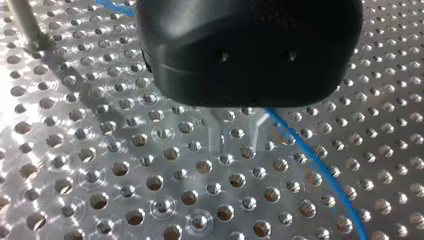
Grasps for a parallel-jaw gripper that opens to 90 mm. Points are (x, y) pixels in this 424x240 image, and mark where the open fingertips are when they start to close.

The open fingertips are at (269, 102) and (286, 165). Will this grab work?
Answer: Yes

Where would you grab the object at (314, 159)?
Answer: [[246, 160], [317, 113]]

